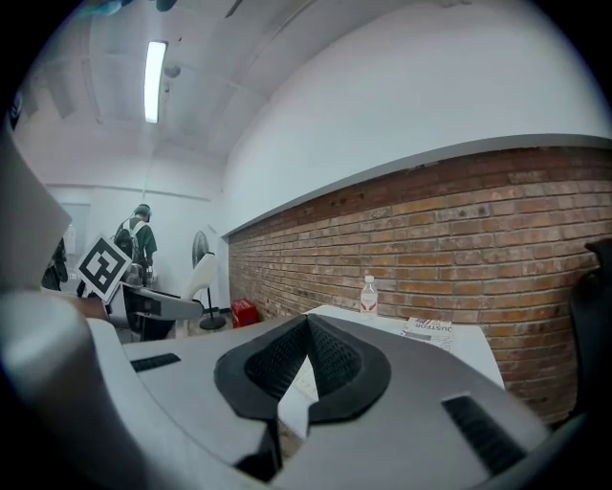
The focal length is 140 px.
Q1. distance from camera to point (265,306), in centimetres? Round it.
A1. Roughly 143 centimetres.

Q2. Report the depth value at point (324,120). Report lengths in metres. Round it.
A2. That's 0.74 metres.

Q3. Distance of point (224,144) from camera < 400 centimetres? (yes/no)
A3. Yes.

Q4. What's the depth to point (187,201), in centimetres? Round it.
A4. 216 centimetres, roughly.

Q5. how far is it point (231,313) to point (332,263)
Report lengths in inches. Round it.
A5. That's roughly 56 inches.

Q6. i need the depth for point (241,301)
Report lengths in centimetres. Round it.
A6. The camera is 153 centimetres from point (241,301).

